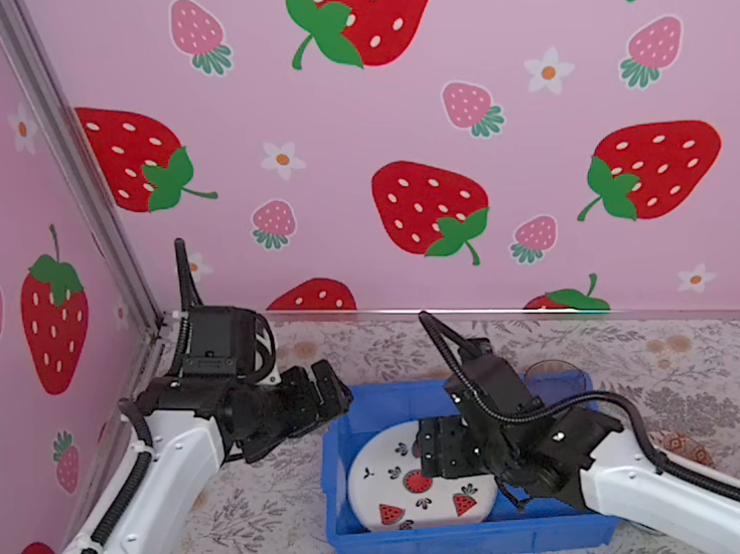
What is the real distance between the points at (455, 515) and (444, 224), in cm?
45.3
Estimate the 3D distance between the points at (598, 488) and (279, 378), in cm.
37.6
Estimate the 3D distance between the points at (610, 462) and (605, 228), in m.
0.645
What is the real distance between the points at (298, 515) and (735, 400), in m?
0.677
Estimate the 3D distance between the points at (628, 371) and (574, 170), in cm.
32.5
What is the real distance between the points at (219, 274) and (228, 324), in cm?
58.5
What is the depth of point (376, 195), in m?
1.105
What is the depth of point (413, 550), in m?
0.933
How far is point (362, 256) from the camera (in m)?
1.189
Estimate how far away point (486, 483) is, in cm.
101.9
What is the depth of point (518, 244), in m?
1.176
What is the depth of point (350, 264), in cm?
120.0
